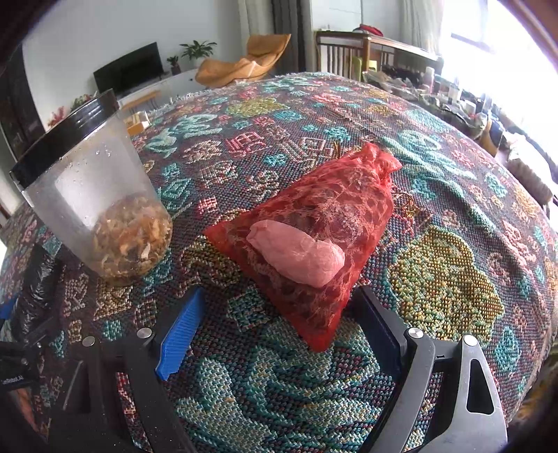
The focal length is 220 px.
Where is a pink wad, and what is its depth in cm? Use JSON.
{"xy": [296, 253], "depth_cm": 9.4}
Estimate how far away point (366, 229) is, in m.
0.10
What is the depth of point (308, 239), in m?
0.10
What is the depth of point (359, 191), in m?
0.11
